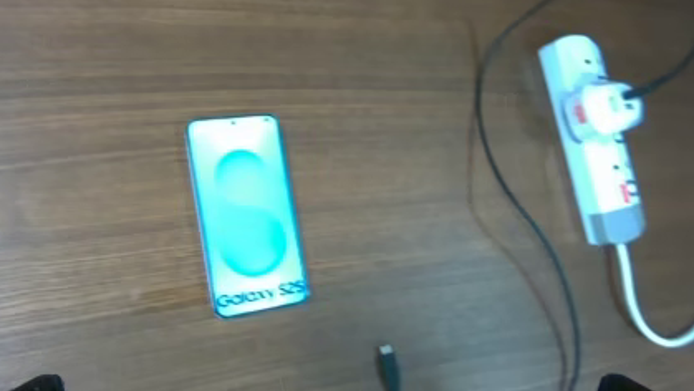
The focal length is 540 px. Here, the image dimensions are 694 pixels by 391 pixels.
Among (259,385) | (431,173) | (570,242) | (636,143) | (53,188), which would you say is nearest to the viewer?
(53,188)

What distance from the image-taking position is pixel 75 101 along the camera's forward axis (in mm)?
369

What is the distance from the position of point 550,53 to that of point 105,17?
1.319 ft

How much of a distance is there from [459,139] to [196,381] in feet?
0.987

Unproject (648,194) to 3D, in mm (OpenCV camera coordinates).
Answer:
(320, 0, 576)

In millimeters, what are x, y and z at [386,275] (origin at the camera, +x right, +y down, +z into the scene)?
(32, 66, 438)

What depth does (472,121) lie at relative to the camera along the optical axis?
1.643 ft

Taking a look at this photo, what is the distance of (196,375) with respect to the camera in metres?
0.366

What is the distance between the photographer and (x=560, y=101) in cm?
53.2

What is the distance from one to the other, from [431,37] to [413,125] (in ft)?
0.293

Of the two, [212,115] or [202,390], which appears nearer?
[202,390]

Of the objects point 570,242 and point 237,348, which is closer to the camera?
point 237,348

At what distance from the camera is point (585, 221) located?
0.529m

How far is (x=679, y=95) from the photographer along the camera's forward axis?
62.5 cm

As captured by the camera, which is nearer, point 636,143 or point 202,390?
point 202,390

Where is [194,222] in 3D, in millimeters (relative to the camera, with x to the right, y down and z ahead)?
(-110, 20, 386)

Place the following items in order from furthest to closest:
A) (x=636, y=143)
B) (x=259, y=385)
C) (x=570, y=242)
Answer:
(x=636, y=143), (x=570, y=242), (x=259, y=385)

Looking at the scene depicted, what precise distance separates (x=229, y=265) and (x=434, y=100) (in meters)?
0.237

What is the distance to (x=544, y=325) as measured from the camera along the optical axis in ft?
1.609

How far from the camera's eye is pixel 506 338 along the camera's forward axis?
0.472 m

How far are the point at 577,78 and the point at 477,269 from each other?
212mm

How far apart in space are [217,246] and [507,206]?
0.268 m

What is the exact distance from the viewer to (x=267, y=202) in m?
0.402
